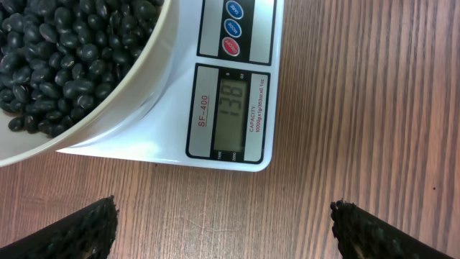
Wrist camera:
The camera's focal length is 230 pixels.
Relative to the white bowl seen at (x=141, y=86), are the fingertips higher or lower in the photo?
lower

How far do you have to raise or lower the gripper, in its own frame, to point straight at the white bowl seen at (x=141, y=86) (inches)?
1.8 inches up

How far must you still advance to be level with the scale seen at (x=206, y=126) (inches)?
~3.2 inches

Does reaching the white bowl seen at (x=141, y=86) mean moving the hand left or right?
left

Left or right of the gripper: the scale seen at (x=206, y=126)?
left

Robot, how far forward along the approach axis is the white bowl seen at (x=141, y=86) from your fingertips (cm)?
~2.8 centimeters

